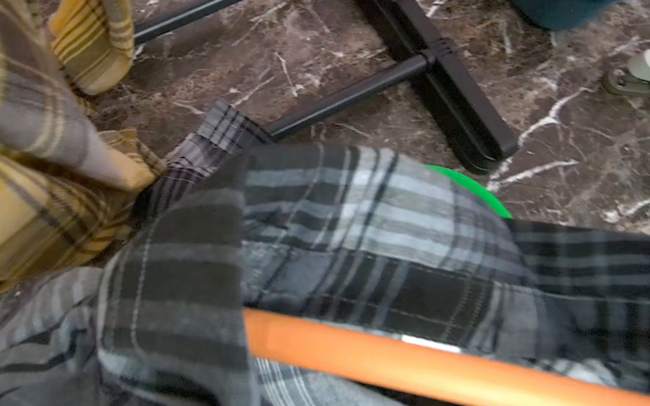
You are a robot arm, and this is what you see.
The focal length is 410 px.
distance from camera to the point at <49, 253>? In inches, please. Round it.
It's 6 in away.
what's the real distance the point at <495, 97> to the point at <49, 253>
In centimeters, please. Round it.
I'd say 46 cm.
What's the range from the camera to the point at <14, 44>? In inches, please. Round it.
That's 4 in.
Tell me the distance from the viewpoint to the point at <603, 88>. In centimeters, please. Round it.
That's 52 cm.
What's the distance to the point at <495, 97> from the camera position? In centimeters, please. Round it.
About 49 cm.
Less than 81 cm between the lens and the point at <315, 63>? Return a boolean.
True
